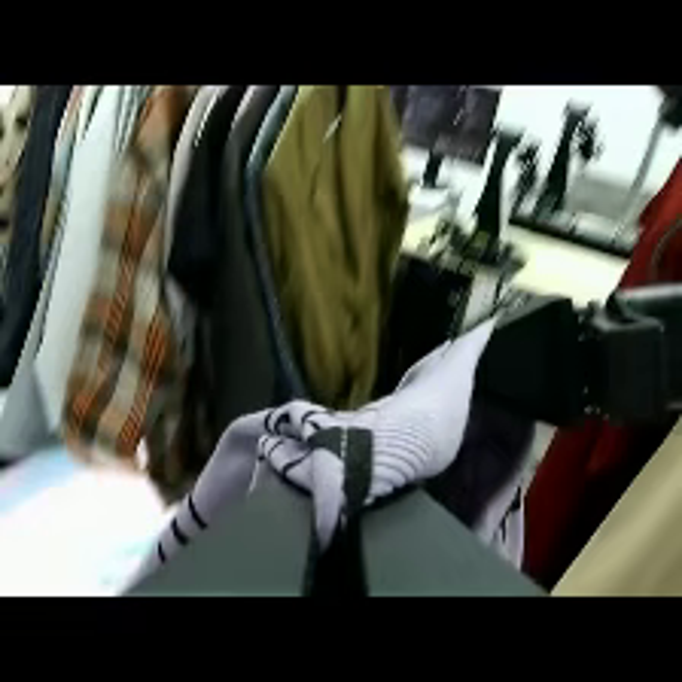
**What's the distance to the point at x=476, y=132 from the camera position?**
283 cm.

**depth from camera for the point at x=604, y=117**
303 cm.

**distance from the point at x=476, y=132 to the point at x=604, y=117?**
62 cm.

